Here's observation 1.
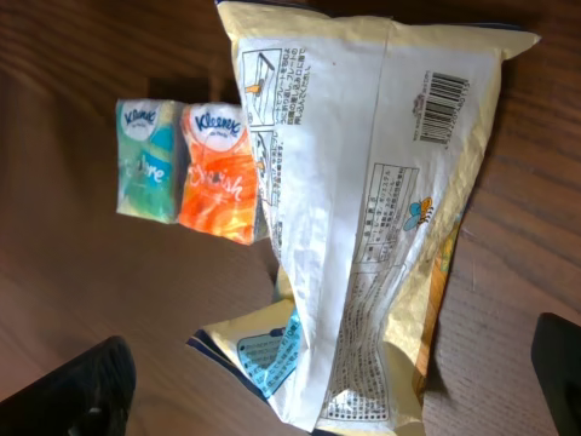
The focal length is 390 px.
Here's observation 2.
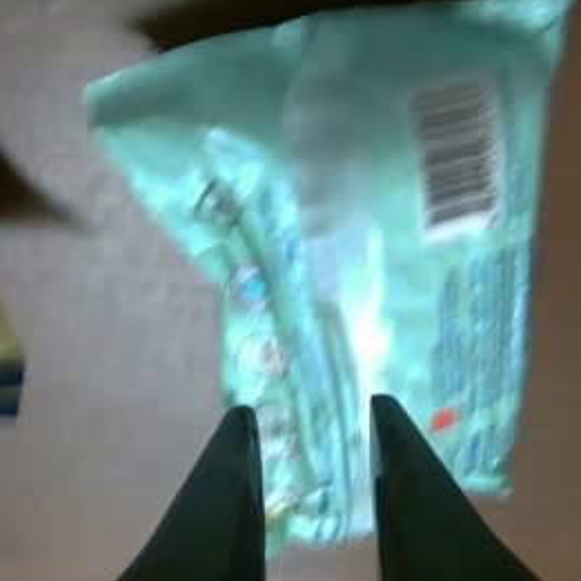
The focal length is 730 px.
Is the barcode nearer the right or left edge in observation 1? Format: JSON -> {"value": "right"}
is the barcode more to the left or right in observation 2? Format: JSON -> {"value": "right"}
